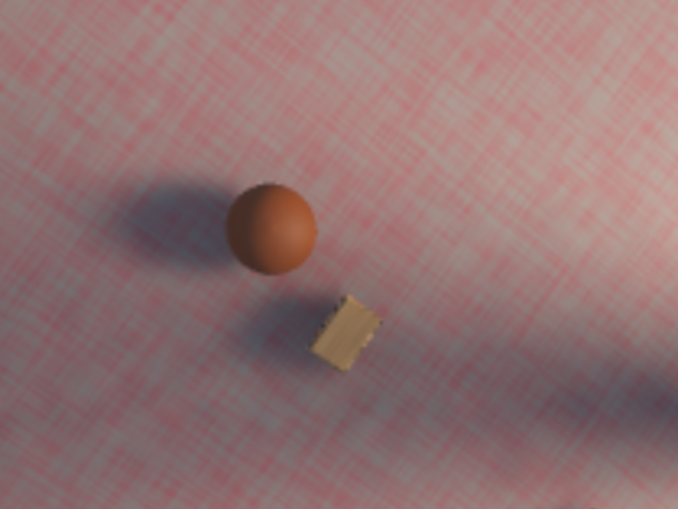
What's the camera depth reading for the ball @ column 270, row 228?
=> Along the camera's viewing axis, the ball @ column 270, row 228 is 16.5 in out.
Estimate the true distance between the ball @ column 270, row 228 and the block @ column 345, row 335.
=> The distance of the ball @ column 270, row 228 from the block @ column 345, row 335 is about 2.3 in.
Any idea how far the spot at column 14, row 387 is from the spot at column 180, row 371?
=> A straight line from the spot at column 14, row 387 to the spot at column 180, row 371 would be 2.8 in long.
I'd like the distance from the camera to the spot at column 199, row 124.
=> The spot at column 199, row 124 is at a depth of 18.0 in.
